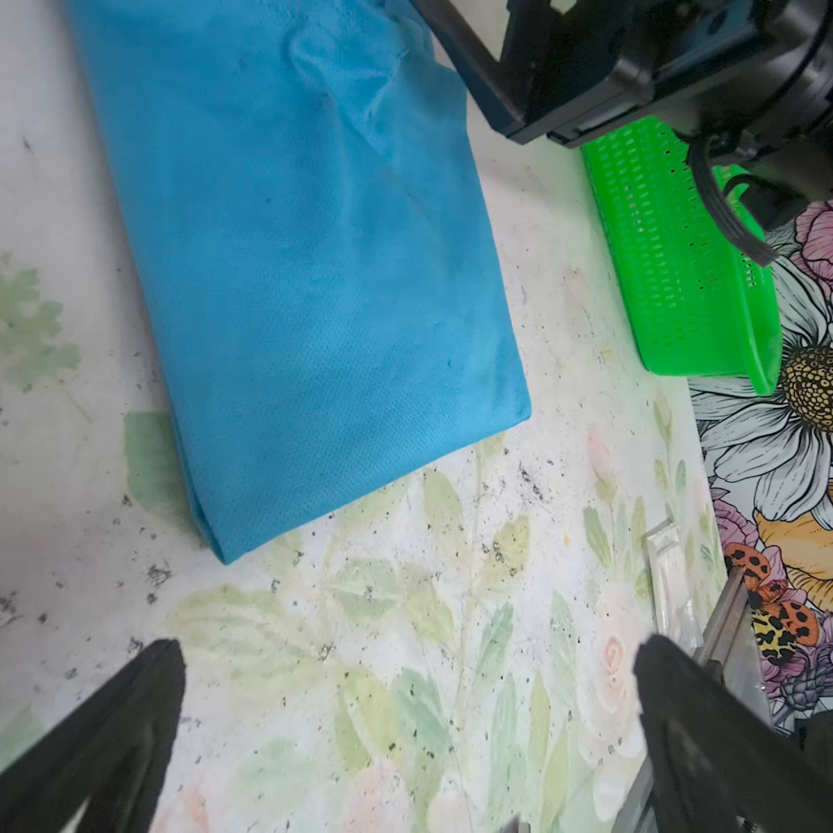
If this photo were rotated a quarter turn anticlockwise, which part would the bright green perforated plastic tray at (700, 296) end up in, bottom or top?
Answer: top
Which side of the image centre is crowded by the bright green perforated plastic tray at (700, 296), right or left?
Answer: right
